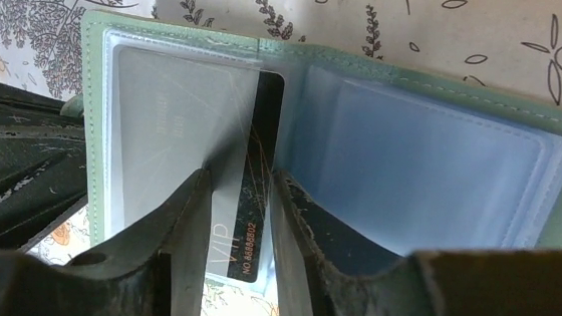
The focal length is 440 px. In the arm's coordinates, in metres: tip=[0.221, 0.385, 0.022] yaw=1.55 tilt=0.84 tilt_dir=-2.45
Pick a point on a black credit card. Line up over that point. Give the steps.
Black credit card: pixel (257, 181)
Going straight down, the gripper lands at: (239, 178)
Error right in the image ≈ 0.007 m
Error up in the image ≈ 0.001 m
Image right, in the arm's axes = (cos(yaw), sin(yaw)) = (cos(1.55), sin(1.55)) = (0.021, 1.000)
Image up, in the arm's axes = (-sin(yaw), cos(yaw)) = (-1.000, 0.021)
Move = error right * image right + error up * image up = 0.007 * (0.021, 1.000) + 0.001 * (-1.000, 0.021) = (-0.001, 0.007) m
Target = tip + move = (0.221, 0.385) + (-0.001, 0.007) = (0.220, 0.392) m
Distance to move = sqrt((-0.001)^2 + 0.007^2) = 0.007 m
Lined up to begin with (within 0.02 m)? 0.007 < 0.02, so yes
